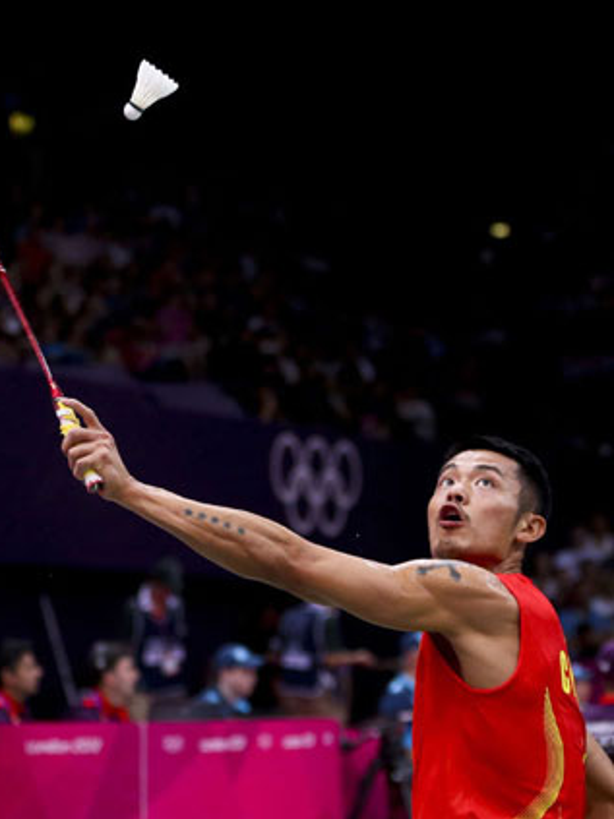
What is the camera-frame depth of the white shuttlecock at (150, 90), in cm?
392.0
